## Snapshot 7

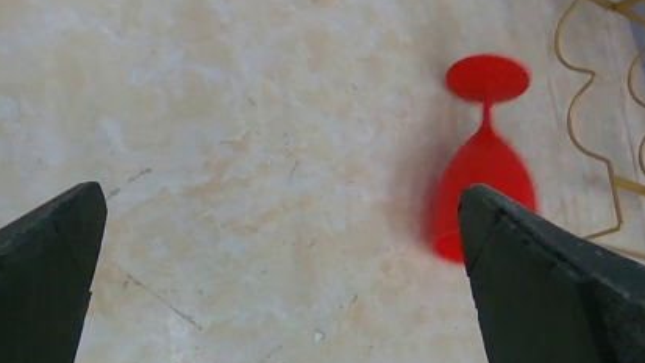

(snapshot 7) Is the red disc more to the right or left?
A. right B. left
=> A. right
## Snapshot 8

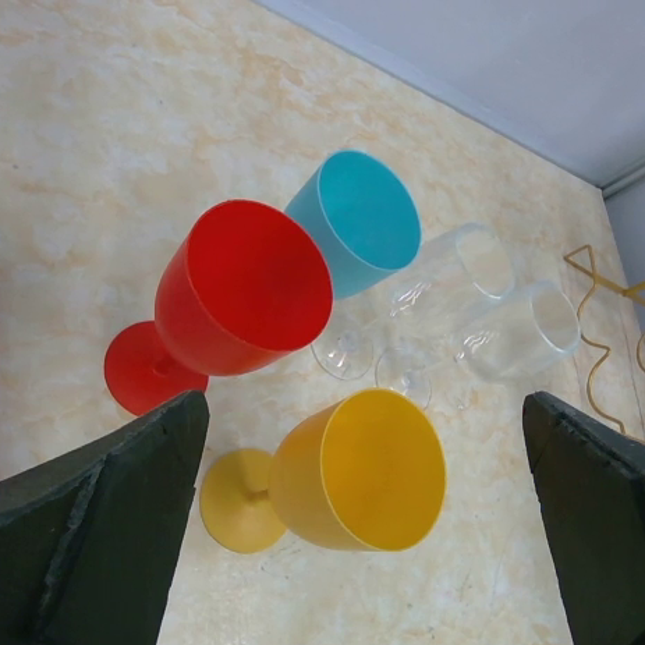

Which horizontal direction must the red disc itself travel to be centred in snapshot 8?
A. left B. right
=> B. right
